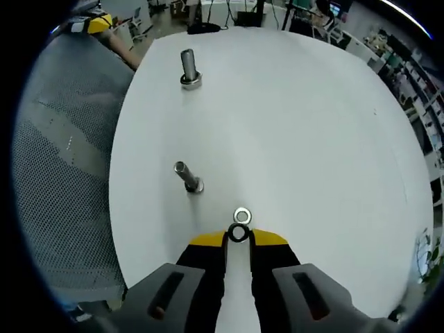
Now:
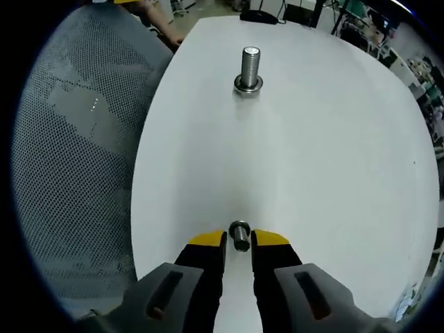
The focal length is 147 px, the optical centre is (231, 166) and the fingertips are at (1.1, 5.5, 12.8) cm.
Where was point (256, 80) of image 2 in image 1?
[196, 73]
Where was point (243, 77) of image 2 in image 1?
[185, 73]
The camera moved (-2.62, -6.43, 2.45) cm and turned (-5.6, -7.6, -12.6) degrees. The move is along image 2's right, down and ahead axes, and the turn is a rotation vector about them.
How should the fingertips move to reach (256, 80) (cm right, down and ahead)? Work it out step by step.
Match in image 1: (196, 73)
Lens distortion: too large to triangulate
Depth: about 15.8 cm
Right of the camera: about 3.0 cm
Down from the camera: about -10.6 cm
From the fingertips = (right, down, depth) - fingertips = (3.0, -10.6, 15.8) - (1.1, 5.5, 12.8) = (1.9, -16.1, 3.0) cm
Would the fingertips close on that exact spot? no
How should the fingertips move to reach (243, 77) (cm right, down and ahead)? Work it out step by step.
Match in image 1: (185, 73)
Lens distortion: too large to triangulate
Depth: about 15.4 cm
Right of the camera: about 1.4 cm
Down from the camera: about -10.8 cm
From the fingertips = (right, down, depth) - fingertips = (1.4, -10.8, 15.4) - (1.1, 5.5, 12.8) = (0.3, -16.3, 2.6) cm
Would the fingertips close on that exact spot? no
